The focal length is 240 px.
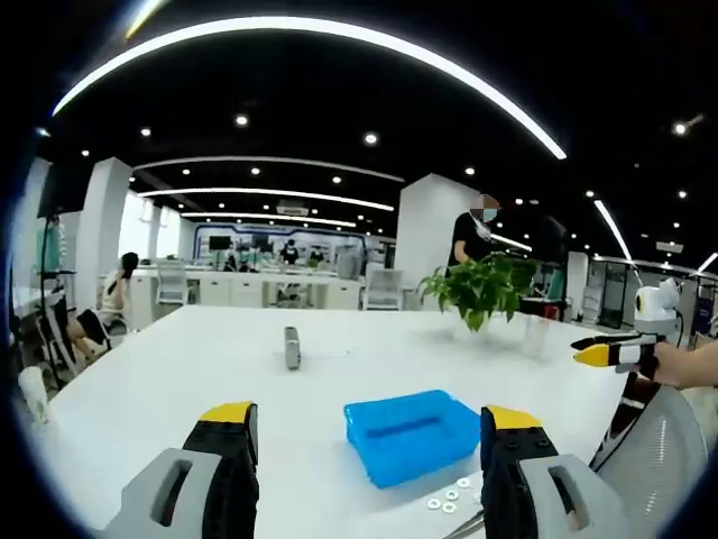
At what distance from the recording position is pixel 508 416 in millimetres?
88

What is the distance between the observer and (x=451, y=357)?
0.648 meters

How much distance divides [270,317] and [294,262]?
14.749 feet

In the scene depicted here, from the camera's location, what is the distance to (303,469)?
0.215m

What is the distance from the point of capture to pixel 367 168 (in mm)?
3498

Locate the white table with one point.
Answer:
(169, 383)

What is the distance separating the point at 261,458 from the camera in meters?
0.216

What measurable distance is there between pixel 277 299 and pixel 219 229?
2.715 m

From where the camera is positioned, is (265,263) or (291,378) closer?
(291,378)

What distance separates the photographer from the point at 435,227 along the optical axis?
122.15 inches

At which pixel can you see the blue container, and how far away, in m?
(410, 436), 0.299 m

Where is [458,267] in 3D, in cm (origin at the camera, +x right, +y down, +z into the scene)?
(30.8, -9.1, 81.5)

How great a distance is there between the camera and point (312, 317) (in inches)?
39.09

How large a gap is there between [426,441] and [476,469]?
86 mm

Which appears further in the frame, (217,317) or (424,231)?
(424,231)

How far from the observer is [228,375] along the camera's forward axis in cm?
39.8

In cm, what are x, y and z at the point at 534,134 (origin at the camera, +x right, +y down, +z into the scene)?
(155.8, -153.4, 149.4)

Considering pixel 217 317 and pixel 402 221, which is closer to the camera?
pixel 217 317

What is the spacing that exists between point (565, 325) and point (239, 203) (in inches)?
251.88
